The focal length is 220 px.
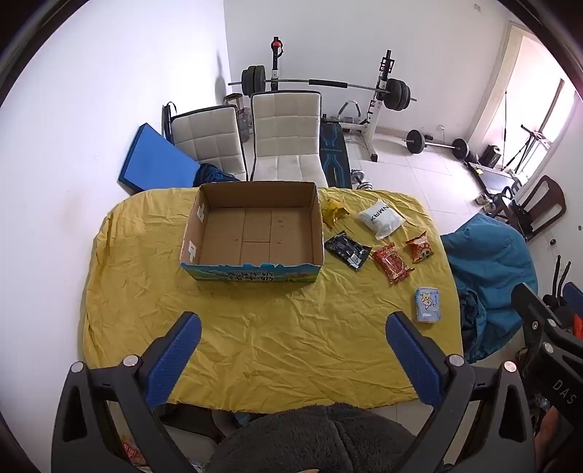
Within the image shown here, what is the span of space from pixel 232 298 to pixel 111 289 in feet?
1.268

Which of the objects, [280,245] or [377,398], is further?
[280,245]

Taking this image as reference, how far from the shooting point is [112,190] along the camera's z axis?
588mm

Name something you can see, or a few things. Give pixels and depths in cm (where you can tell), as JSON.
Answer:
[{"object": "pale blue pack", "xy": [427, 304], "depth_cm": 47.9}, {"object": "yellow-clothed table", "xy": [277, 328], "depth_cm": 48.4}, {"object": "empty cardboard box", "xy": [255, 233], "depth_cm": 60.4}, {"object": "white pouch", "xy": [381, 218], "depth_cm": 59.6}, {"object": "dark fleecy garment", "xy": [313, 440]}]

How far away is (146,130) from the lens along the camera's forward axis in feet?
2.196

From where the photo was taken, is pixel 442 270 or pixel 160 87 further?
pixel 160 87

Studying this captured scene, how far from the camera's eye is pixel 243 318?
1.628 ft

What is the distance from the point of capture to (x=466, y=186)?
5.950 ft

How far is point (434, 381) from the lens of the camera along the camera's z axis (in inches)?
2.49

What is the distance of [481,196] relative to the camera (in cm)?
166.6

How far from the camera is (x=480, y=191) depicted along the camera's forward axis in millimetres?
1795

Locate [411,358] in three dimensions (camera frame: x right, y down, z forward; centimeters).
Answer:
(5.6, 5.2, 8.4)

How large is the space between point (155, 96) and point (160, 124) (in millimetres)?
149

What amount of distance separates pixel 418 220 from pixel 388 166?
4.801 feet

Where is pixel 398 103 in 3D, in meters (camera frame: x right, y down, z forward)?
(0.889, -1.200, 1.434)

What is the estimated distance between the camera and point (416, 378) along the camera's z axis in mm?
77

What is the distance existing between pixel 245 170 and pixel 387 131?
6.131 feet

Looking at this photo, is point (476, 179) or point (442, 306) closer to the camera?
point (442, 306)
